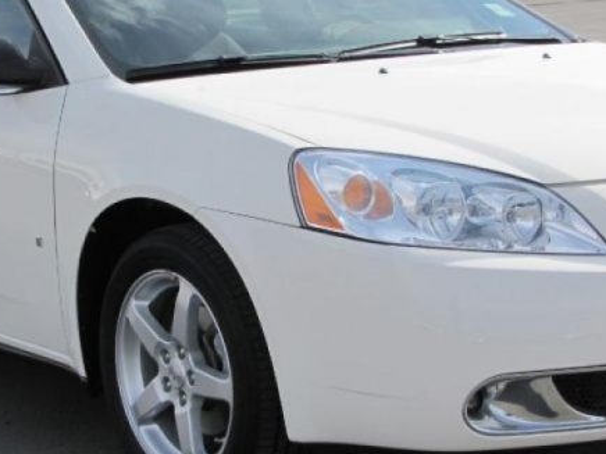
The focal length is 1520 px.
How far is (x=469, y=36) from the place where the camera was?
192 inches

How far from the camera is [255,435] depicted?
3747mm

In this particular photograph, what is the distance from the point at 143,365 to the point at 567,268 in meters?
1.33

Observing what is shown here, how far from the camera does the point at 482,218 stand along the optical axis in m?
3.51

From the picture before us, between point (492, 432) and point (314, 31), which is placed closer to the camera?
point (492, 432)

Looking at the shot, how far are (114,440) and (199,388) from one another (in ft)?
3.04

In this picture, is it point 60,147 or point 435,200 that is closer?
point 435,200

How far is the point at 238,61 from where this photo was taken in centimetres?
441

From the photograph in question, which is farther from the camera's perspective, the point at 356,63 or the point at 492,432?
the point at 356,63

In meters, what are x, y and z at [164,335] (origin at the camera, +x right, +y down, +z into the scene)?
(-0.37, 0.29, 4.05)

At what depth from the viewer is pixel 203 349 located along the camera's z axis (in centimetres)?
402

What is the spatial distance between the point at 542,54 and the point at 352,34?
1.91 ft

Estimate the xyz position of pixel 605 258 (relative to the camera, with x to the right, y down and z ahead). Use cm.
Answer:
(68, 7, 345)

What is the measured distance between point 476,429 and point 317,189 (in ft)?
2.19

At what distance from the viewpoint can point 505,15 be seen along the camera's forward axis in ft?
17.1

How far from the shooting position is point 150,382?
416cm

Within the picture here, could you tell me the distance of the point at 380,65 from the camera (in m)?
4.40

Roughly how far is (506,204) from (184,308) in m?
0.93

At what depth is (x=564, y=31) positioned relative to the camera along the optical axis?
525 cm

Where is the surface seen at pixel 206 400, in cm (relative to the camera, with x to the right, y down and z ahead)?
(-26, 47, 405)

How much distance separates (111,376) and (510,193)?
1.32 metres
